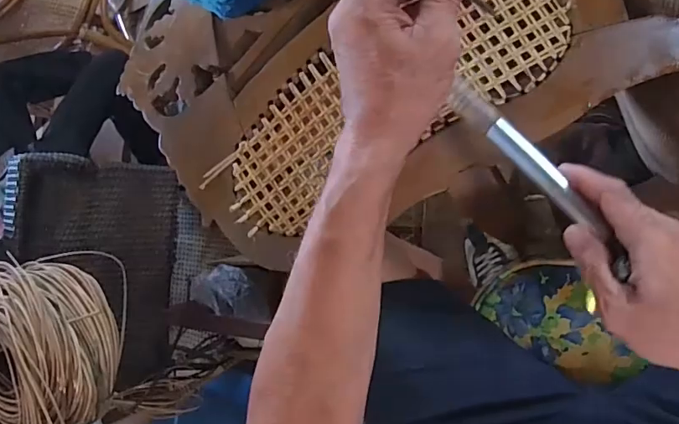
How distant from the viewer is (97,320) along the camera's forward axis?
66.2cm

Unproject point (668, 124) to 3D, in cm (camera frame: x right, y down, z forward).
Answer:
(31.7, -10.6, 43.7)

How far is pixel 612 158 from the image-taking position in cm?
78.2

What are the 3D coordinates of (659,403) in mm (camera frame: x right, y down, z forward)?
(274, 157, 358)

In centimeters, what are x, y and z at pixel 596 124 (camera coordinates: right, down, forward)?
(42.7, -16.9, 80.2)

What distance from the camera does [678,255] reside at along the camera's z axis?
0.25 meters

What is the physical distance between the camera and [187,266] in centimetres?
131.3

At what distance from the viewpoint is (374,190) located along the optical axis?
0.998 feet

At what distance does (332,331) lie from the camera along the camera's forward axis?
1.020 ft

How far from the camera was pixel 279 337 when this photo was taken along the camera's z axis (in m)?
0.32

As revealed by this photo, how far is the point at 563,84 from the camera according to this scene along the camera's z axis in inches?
15.83

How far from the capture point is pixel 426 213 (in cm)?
96.9
